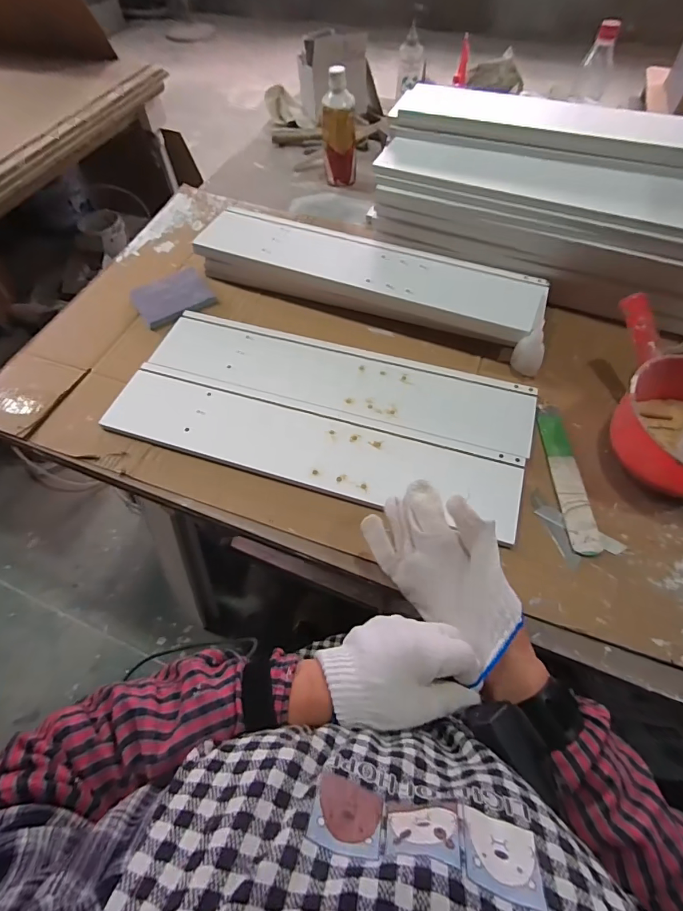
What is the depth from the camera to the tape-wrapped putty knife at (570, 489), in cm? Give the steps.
Edge pixels: (539, 405), (591, 557)
True size across the line of sight ≈ 20.2 cm
Size in pixels = √((591 - 539)² + (557 - 405)²) = 161 px
Focal length ≈ 420 px
Depth = focal length × true size / size in pixels = 420 × 20.2 / 161 = 52.7 cm
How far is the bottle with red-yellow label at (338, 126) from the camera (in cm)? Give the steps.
Edge pixels: (337, 65), (339, 186)
True size across the line of sight ≈ 24.2 cm
Size in pixels = √((339 - 337)² + (186 - 65)²) = 121 px
Depth = focal length × true size / size in pixels = 420 × 24.2 / 121 = 84.0 cm
